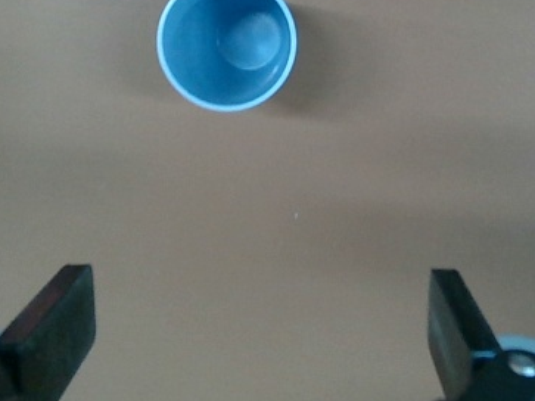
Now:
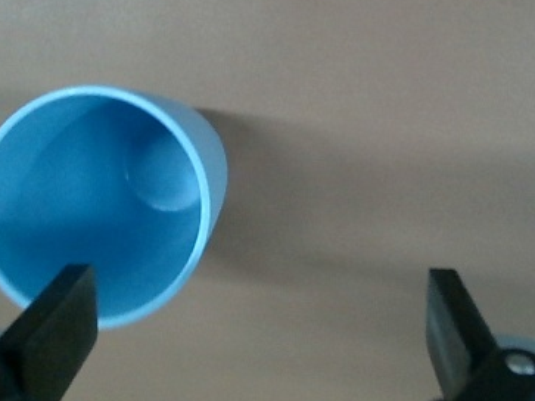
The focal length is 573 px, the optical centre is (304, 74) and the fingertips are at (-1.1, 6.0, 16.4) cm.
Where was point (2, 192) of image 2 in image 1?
[168, 40]
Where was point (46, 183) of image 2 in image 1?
[183, 43]
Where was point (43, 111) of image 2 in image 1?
out of view
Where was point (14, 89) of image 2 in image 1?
out of view
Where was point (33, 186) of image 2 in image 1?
[179, 43]
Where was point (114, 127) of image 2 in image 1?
[215, 8]
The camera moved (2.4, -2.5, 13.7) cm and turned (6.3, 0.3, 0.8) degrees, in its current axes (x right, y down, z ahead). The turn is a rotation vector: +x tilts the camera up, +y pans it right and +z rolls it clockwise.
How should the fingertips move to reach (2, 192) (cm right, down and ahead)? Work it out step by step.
In image 1: (168, 40)
Lens distortion: small
Corrected for the turn = (168, 40) rotated by (-6.3, -0.3, -0.8) degrees = (165, 105)
Disparity in x = 165 - 2 = 163 px
Pixels from centre = 165 - 304 = -139 px
Depth = (focal length * move right - pixels from centre * move ahead) / disparity = (573 * 2.4 - (-139) * 13.7) / 163 = (1375.2 - (-1904.3)) / 163 = 3279.5 / 163 = 20.1 cm
Right of the camera = (x - centre x) * depth / focal length = (2 - 304) * 20.1 / 573 = -10.6 cm
Down from the camera = (y - centre y) * depth / focal length = (192 - 74) * 20.1 / 573 = 4.1 cm
Offset = (right, down, depth) - fingertips = (-10.6, 4.1, 20.1) - (-1.1, 6.0, 16.4) = (-9.5, -1.9, 3.7) cm
Would closing now pinch that exact spot? no
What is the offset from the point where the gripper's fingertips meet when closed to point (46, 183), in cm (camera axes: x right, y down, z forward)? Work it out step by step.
In image 1: (183, 43)
Lens distortion: small
Corrected for the turn = (183, 43) rotated by (-6.3, -0.3, -0.8) degrees = (180, 108)
Disparity in x = 180 - 46 = 134 px
Pixels from centre = 180 - 304 = -124 px
Depth = (focal length * move right - pixels from centre * move ahead) / disparity = (573 * 2.4 - (-124) * 13.7) / 134 = (1375.2 - (-1698.8)) / 134 = 3074 / 134 = 22.9 cm
Right of the camera = (x - centre x) * depth / focal length = (46 - 304) * 22.9 / 573 = -10.3 cm
Down from the camera = (y - centre y) * depth / focal length = (183 - 74) * 22.9 / 573 = 4.4 cm
Offset = (right, down, depth) - fingertips = (-10.3, 4.4, 22.9) - (-1.1, 6.0, 16.4) = (-9.2, -1.6, 6.5) cm
Would closing now pinch that exact spot? no
